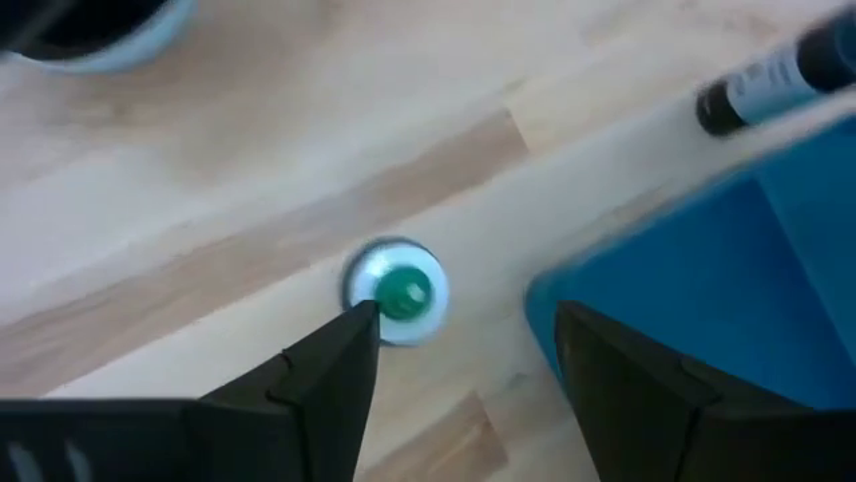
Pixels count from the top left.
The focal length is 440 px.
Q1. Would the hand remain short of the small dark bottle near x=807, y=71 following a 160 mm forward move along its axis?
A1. No.

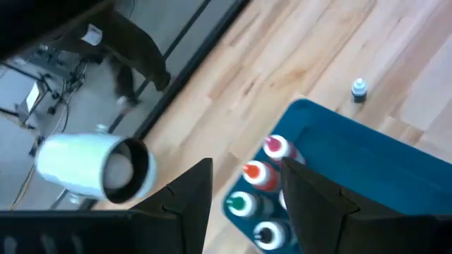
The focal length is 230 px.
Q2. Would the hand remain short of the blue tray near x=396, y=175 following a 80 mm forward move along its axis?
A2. Yes.

